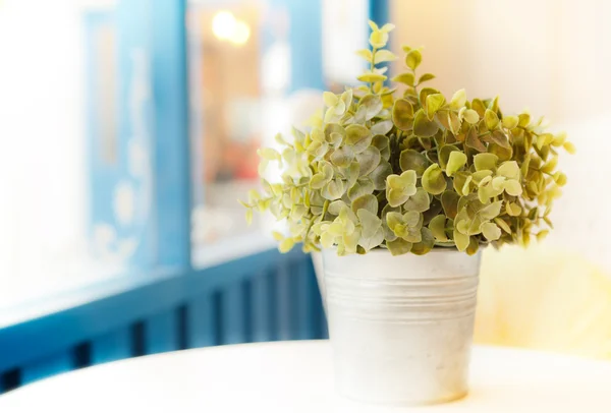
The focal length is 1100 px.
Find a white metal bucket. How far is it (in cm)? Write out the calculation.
Pixel: (400, 323)
Edge pixels: (386, 250), (414, 403)
Size in pixels = sqrt((414 - 386)^2 + (403 - 250)^2) = 156 px
Real size: about 12.2 cm
Distance from the camera = focal length * real size / size in pixels = 1100 * 12.2 / 156 = 86.0 cm
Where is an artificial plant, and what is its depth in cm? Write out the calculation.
Pixel: (410, 169)
Edge pixels: (261, 169), (572, 151)
Size in pixels = sqrt((572 - 261)^2 + (169 - 151)^2) = 312 px
Real size: about 24.1 cm
Distance from the camera = focal length * real size / size in pixels = 1100 * 24.1 / 312 = 85.0 cm
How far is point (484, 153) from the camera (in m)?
0.846
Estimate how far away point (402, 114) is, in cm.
85.4
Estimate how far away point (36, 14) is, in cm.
128.8
